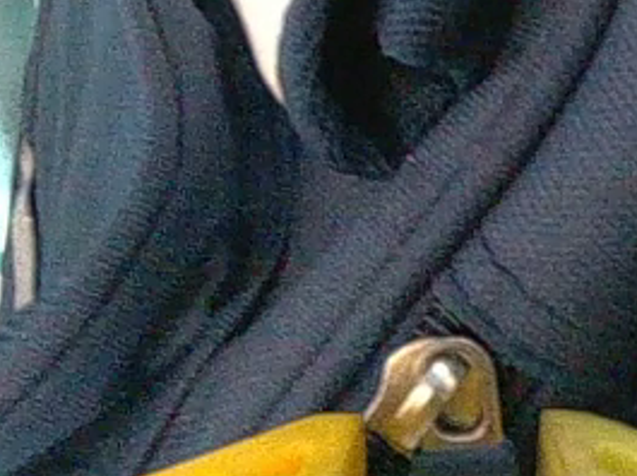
the metal slider seen at (441, 390) depth estimate	8.9 centimeters.
Euclidean the metal slider seen at (441, 390)–the point at (344, 296)	2.2 centimeters.
the point at (405, 352) to the point at (542, 376) dist	1.3 centimeters.
the point at (491, 304) z-depth	9.3 centimeters.
range to the point at (344, 296)	10.8 centimeters.
the point at (542, 376) z-depth	9.0 centimeters.
the point at (405, 352) depth (from camera)	9.3 centimeters.
depth reading for the point at (474, 342)	9.3 centimeters.
